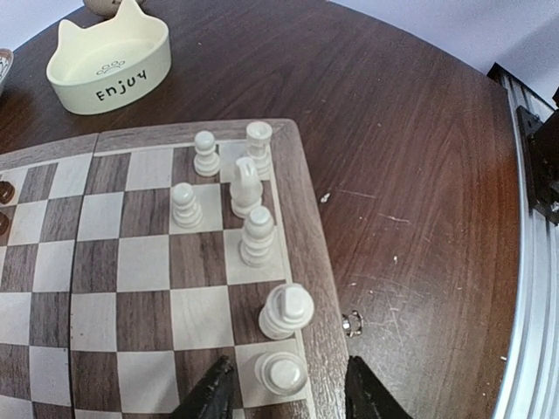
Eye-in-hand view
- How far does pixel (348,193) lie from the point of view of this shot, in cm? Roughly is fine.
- Depth: 21cm.
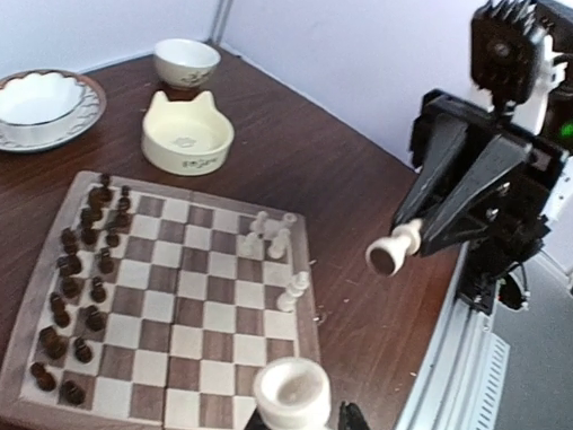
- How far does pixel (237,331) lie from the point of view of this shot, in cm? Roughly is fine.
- Depth: 34cm.
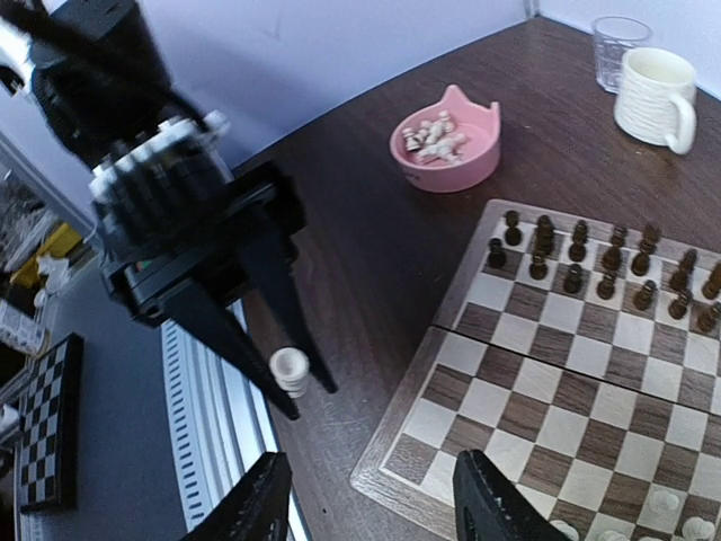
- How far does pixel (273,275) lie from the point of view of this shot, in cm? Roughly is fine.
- Depth: 16cm.
